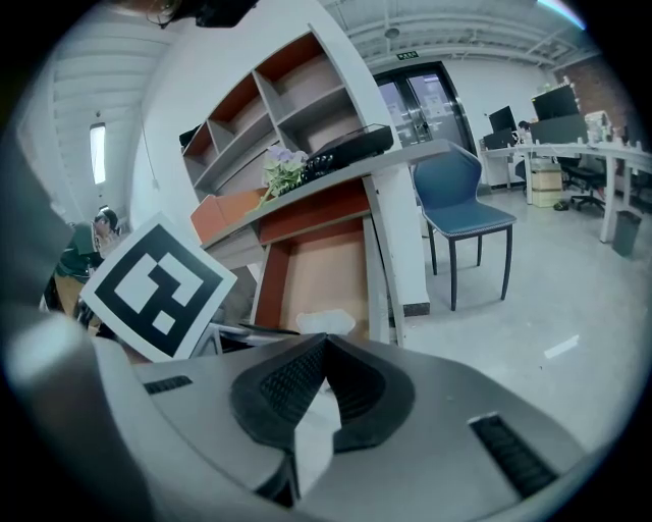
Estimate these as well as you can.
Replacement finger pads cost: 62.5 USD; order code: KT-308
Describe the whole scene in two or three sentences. The camera looks over a gripper with dark, textured fingers toward a tilted shelving unit holding flowers and a black object, with a black-and-white square marker at the left. A blue chair stands to the right on a pale, shiny floor, and behind it are a dark-framed glass door and white desks with monitors. A person is partly visible at the far left.
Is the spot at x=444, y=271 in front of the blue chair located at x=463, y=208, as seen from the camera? nope
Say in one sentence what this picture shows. A fisheye view from a gripper in a bright office, facing a grey and reddish-brown shelving unit with a blue chair beside it and desks in the background.
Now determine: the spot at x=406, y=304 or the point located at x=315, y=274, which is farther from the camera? the spot at x=406, y=304
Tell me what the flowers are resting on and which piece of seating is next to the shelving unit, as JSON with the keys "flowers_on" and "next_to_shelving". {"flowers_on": "the grey counter of the shelving unit", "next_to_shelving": "a blue chair"}
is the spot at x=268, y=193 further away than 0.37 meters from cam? nope
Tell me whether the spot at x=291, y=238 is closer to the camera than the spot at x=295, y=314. nope
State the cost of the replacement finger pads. 62.5 USD
